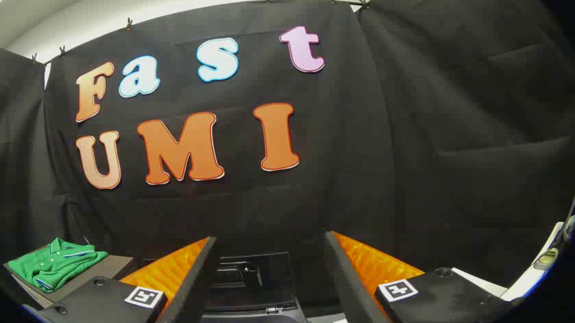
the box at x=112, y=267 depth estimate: 387 millimeters
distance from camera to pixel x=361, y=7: 1027 millimeters
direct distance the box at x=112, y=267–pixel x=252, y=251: 676 millimeters
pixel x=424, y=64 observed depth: 807 millimeters
